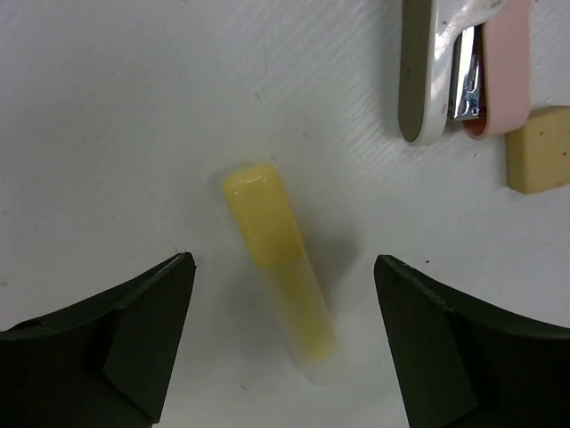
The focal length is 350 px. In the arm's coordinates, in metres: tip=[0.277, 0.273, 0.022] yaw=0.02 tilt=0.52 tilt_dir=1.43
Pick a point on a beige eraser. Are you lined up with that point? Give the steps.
Beige eraser: pixel (537, 147)
Where the gripper would land: (282, 261)
Error right in the picture ≈ 0.104 m
Error up in the picture ≈ 0.046 m
Picture right, in the arm's axes = (cos(yaw), sin(yaw)) = (cos(0.02), sin(0.02)) = (1.000, 0.020)
Picture up, in the arm's axes = (-sin(yaw), cos(yaw)) = (-0.020, 1.000)
Move = error right * picture right + error up * picture up = 0.104 * (1.000, 0.020) + 0.046 * (-0.020, 1.000) = (0.103, 0.048) m
New position = tip + move = (0.277, 0.273) + (0.103, 0.048) = (0.380, 0.321) m
Length of the move = sqrt(0.103^2 + 0.048^2) = 0.114 m
Lined up (within 0.02 m)? 0.114 >= 0.02, so no
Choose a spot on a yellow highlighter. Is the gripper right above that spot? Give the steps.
Yellow highlighter: pixel (254, 192)
Where the gripper would land: (282, 261)
Error right in the picture ≈ -0.010 m
Error up in the picture ≈ 0.032 m
Picture right, in the arm's axes = (cos(yaw), sin(yaw)) = (cos(0.02), sin(0.02)) = (1.000, 0.020)
Picture up, in the arm's axes = (-sin(yaw), cos(yaw)) = (-0.020, 1.000)
Move = error right * picture right + error up * picture up = -0.010 * (1.000, 0.020) + 0.032 * (-0.020, 1.000) = (-0.011, 0.032) m
New position = tip + move = (0.277, 0.273) + (-0.011, 0.032) = (0.266, 0.305) m
Length of the move = sqrt((-0.011)^2 + 0.032^2) = 0.034 m
Lined up (within 0.02 m)? 0.034 >= 0.02, so no
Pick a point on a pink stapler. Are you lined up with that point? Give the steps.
Pink stapler: pixel (466, 48)
Where the gripper would land: (282, 261)
Error right in the picture ≈ 0.062 m
Error up in the picture ≈ 0.082 m
Picture right, in the arm's axes = (cos(yaw), sin(yaw)) = (cos(0.02), sin(0.02)) = (1.000, 0.020)
Picture up, in the arm's axes = (-sin(yaw), cos(yaw)) = (-0.020, 1.000)
Move = error right * picture right + error up * picture up = 0.062 * (1.000, 0.020) + 0.082 * (-0.020, 1.000) = (0.060, 0.083) m
New position = tip + move = (0.277, 0.273) + (0.060, 0.083) = (0.337, 0.356) m
Length of the move = sqrt(0.060^2 + 0.083^2) = 0.102 m
Lined up (within 0.02 m)? 0.102 >= 0.02, so no
